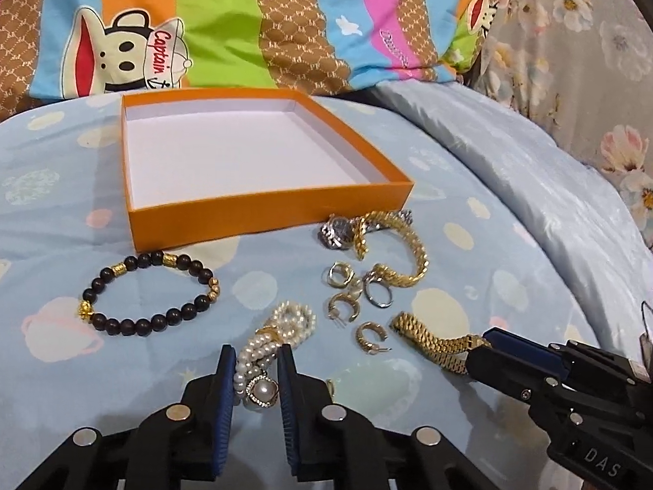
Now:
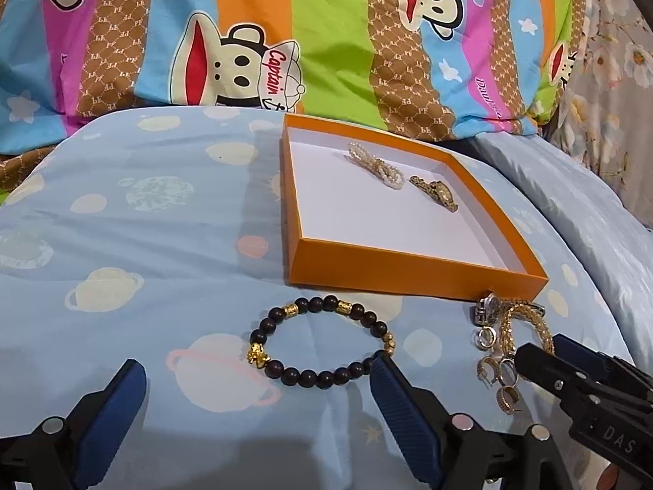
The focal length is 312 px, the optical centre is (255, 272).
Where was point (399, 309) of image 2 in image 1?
[234, 251]
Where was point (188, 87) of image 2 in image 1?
[77, 80]
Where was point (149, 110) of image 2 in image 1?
[40, 109]
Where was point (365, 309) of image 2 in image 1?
[191, 259]
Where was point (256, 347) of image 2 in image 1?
[84, 304]
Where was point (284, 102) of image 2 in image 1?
[170, 79]
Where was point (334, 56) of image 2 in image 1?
[221, 26]
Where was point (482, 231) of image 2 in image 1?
[359, 171]
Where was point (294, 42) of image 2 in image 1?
[178, 19]
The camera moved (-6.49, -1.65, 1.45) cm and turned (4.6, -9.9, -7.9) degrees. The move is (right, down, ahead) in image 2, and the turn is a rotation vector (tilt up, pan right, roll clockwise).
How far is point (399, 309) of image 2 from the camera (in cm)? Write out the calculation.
Match in image 1: (234, 251)
Lens distortion: too large to triangulate
Depth by eye: about 16.6 cm
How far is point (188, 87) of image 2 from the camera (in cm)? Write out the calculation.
Match in image 1: (77, 80)
Lens distortion: too large to triangulate
Depth by eye: about 40.4 cm
